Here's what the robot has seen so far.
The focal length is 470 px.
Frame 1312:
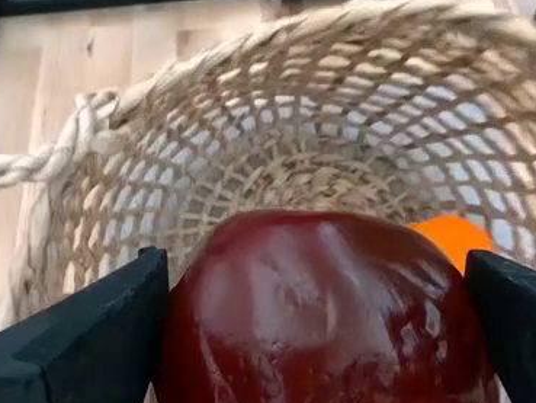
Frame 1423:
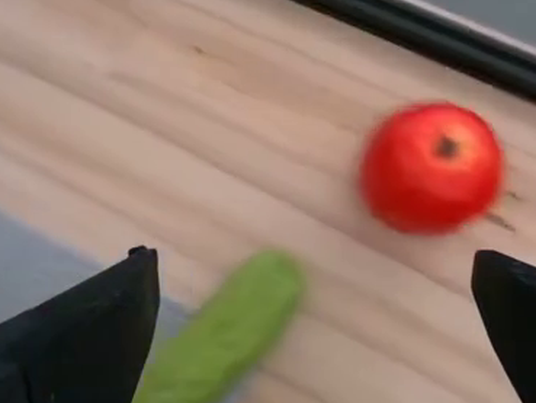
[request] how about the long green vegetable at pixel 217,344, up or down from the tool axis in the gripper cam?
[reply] down
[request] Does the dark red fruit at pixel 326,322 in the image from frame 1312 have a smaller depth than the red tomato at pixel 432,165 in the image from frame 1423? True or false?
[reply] true
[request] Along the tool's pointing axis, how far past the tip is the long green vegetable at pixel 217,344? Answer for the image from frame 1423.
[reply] 8.9 cm
